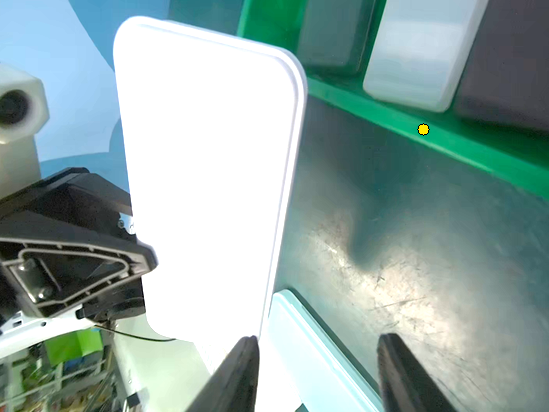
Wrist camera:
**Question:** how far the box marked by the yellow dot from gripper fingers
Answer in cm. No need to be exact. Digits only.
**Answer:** 13

